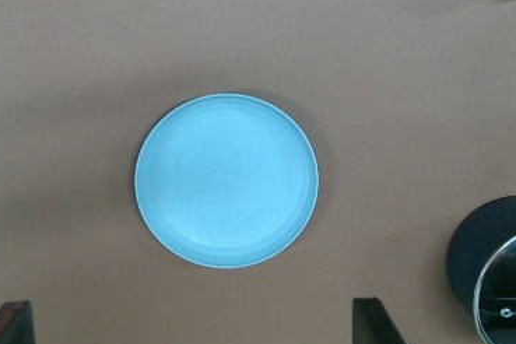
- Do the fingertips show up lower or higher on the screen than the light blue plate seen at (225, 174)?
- Lower.
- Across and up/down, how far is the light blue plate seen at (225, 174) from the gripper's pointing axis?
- 0.3 in right / 2.5 in down.
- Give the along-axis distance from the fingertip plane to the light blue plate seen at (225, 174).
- Approx. 17.4 in.
